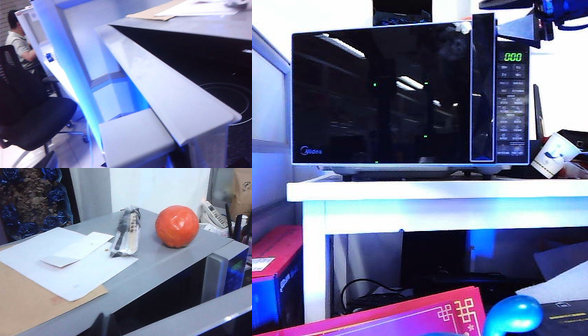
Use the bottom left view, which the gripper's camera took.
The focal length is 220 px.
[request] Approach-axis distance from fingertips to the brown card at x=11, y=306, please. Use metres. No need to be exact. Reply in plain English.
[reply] 0.13 m forward.
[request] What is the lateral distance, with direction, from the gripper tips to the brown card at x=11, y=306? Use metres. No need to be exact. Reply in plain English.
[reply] 0.13 m left, more or less.
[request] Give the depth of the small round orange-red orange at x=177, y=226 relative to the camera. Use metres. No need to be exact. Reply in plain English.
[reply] Looks like 0.37 m.
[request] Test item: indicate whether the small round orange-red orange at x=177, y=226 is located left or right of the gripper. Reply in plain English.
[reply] Right!
